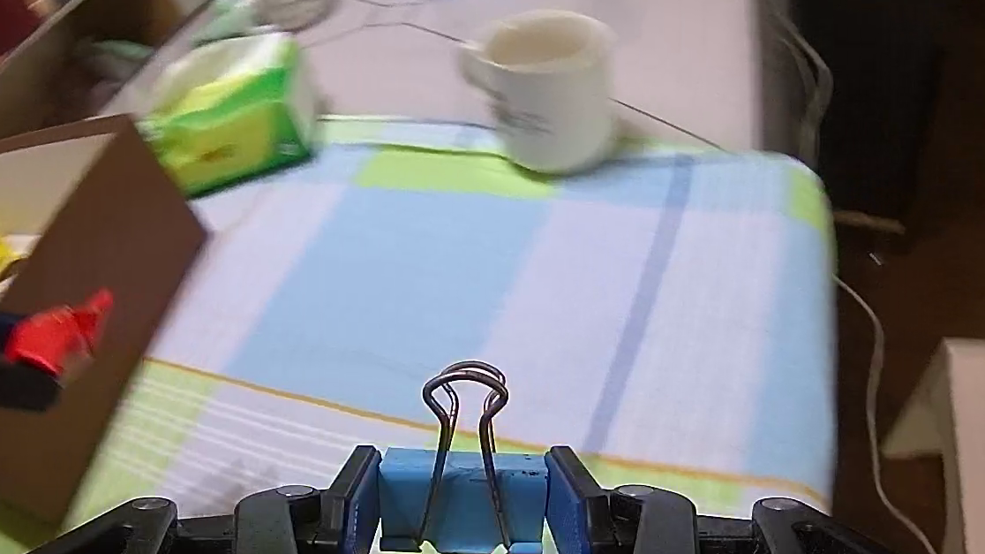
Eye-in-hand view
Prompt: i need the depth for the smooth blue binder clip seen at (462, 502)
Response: approximately 0.125m

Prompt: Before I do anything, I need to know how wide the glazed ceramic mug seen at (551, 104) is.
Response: approximately 0.077m

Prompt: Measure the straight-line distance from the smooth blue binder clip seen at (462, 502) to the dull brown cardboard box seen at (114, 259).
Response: approximately 0.338m

